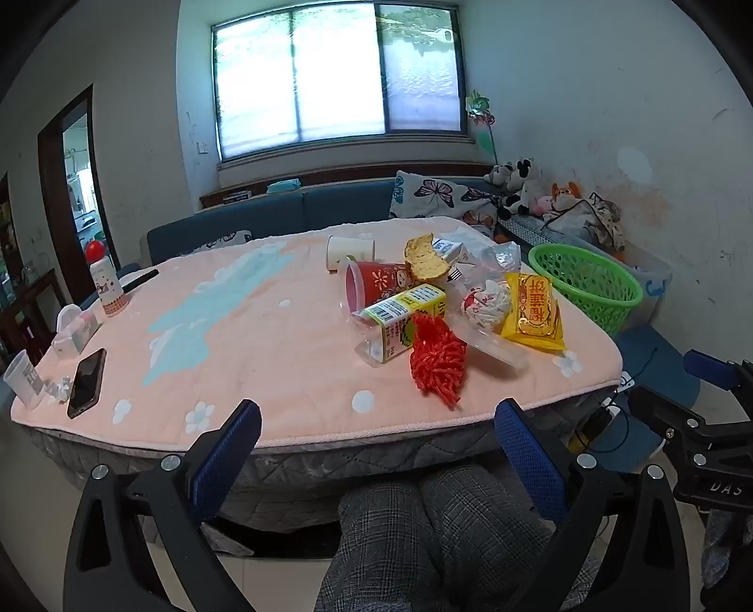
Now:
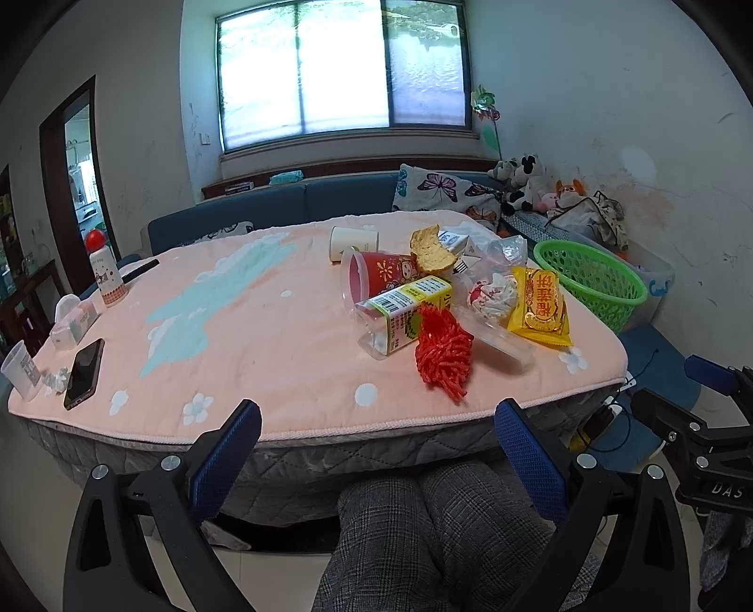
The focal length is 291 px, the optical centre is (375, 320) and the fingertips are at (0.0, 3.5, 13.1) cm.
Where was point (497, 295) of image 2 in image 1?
[491, 301]
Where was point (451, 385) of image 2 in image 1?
[444, 391]
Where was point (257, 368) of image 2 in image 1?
[257, 377]
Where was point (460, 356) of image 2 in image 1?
[453, 363]
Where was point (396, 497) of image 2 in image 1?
[396, 501]
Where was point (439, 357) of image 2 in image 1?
[432, 364]
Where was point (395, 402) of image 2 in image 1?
[391, 408]
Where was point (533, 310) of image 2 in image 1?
[526, 315]
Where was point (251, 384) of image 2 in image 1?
[252, 392]
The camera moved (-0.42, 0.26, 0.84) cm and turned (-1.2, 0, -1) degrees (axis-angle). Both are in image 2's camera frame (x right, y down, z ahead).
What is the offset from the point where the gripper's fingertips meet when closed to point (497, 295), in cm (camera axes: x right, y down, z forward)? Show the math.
In image 1: (491, 301)
Lens distortion: small
Without the rotation = (491, 301) rotated by (1.2, 0, 1) degrees = (492, 297)
Shift in x = 492 - 497 = -5 px, too small to triangulate
Depth ≈ 30.5 cm
Right of the camera ≈ 13.8 cm
Down from the camera ≈ -2.8 cm
From the fingertips = (right, down, depth) - fingertips = (13.8, -2.8, 30.5) - (0.0, 3.5, 13.1) = (13.8, -6.3, 17.4) cm
Between the fingers? no
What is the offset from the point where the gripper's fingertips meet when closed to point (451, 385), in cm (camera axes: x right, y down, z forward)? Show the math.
In image 1: (444, 391)
Lens distortion: small
Without the rotation = (444, 391) rotated by (1.2, 0, 1) degrees = (442, 386)
Shift in x = 442 - 451 = -9 px, too small to triangulate
Depth ≈ 23.9 cm
Right of the camera ≈ 6.5 cm
Down from the camera ≈ 5.6 cm
From the fingertips = (right, down, depth) - fingertips = (6.5, 5.6, 23.9) - (0.0, 3.5, 13.1) = (6.5, 2.1, 10.8) cm
Between the fingers? no
